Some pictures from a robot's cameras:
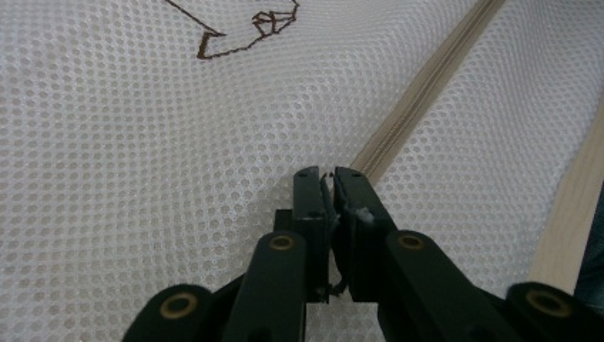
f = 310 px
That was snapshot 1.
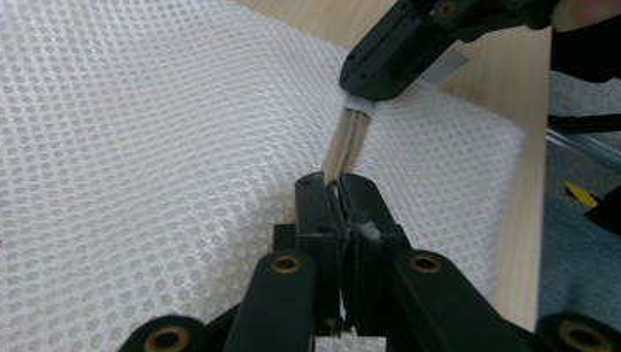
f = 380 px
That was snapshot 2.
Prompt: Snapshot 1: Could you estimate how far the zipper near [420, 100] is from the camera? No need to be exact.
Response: The zipper near [420, 100] lies at roughly 14cm from the camera.

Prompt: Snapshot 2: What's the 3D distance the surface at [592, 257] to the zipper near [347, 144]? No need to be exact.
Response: The Euclidean distance from the surface at [592, 257] to the zipper near [347, 144] measures 17cm.

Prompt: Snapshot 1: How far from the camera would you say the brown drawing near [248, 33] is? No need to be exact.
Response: The distance from the camera to the brown drawing near [248, 33] is 17cm.

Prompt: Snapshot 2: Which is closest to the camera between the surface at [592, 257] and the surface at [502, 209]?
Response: Looking at the surface at [592, 257] and the surface at [502, 209], the camera sits closer to the surface at [502, 209].

